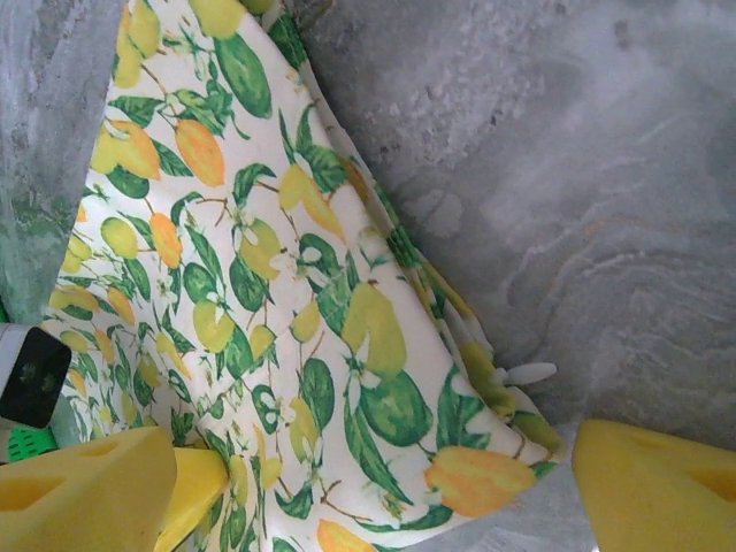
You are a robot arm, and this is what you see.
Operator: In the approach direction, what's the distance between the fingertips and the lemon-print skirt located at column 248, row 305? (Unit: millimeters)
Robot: 66 millimeters
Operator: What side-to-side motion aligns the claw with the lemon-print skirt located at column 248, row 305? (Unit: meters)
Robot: left 0.04 meters
